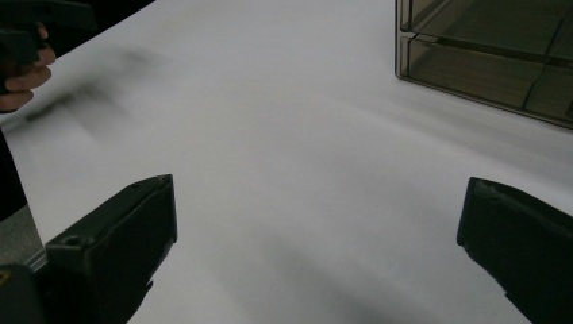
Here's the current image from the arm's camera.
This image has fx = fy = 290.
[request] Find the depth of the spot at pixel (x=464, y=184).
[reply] 15.4 centimetres
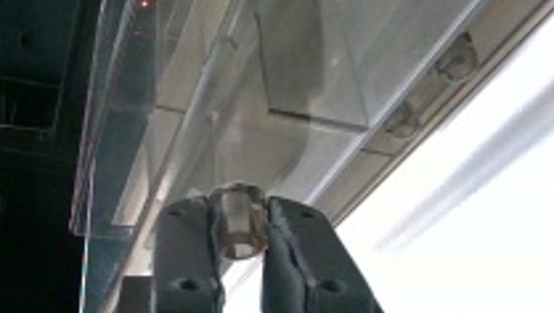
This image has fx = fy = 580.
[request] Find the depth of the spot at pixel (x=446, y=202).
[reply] 18.5 centimetres
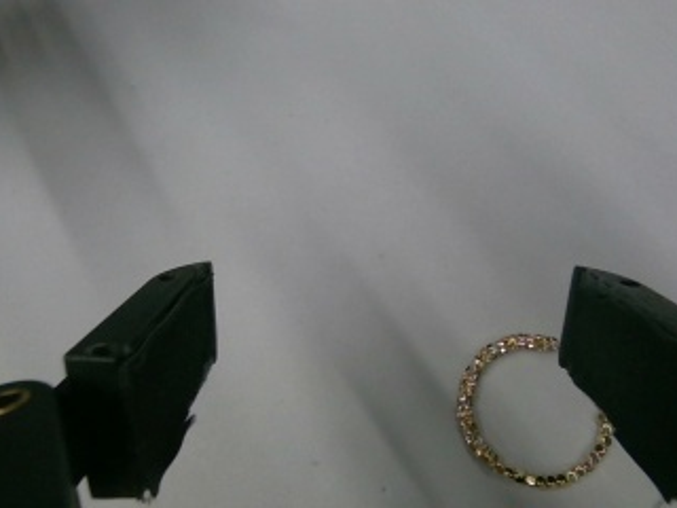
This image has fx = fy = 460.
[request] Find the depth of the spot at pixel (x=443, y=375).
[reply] 14.5 centimetres
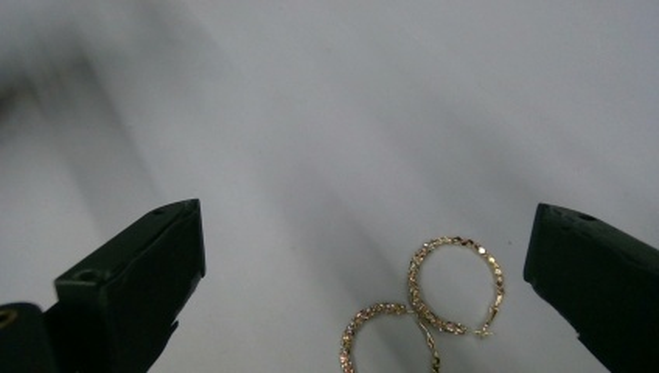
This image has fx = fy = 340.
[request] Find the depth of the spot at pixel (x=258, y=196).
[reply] 18.7 centimetres
